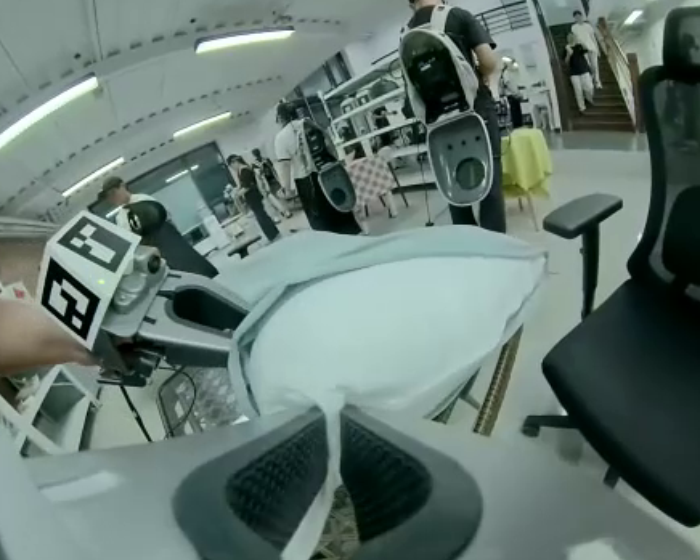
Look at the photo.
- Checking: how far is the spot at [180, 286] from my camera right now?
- Along the camera's viewing axis, the spot at [180, 286] is 0.21 m out.
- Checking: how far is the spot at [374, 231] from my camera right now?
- Along the camera's viewing axis, the spot at [374, 231] is 2.70 m out.
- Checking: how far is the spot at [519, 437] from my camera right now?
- Along the camera's viewing axis, the spot at [519, 437] is 0.68 m out.
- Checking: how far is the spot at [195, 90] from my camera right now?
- Along the camera's viewing axis, the spot at [195, 90] is 2.91 m out.
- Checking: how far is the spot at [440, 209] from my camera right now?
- Along the camera's viewing axis, the spot at [440, 209] is 2.63 m out.
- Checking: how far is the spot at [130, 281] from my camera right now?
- Along the camera's viewing axis, the spot at [130, 281] is 0.16 m out.
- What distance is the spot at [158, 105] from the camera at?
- The distance between the lens and the spot at [158, 105] is 2.65 m.
